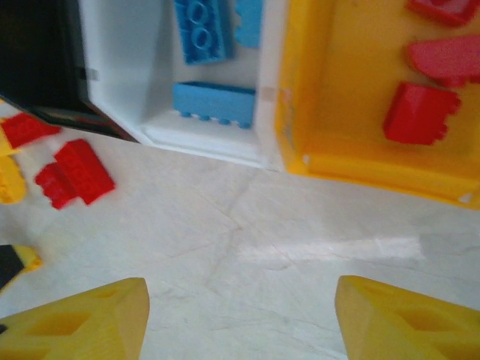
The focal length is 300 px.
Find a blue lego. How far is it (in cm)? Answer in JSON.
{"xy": [202, 19], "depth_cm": 19.6}
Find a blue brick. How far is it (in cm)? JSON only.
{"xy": [252, 16], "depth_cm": 17.6}
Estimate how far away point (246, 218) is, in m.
0.267
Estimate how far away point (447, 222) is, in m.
0.205
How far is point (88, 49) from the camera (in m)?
0.177
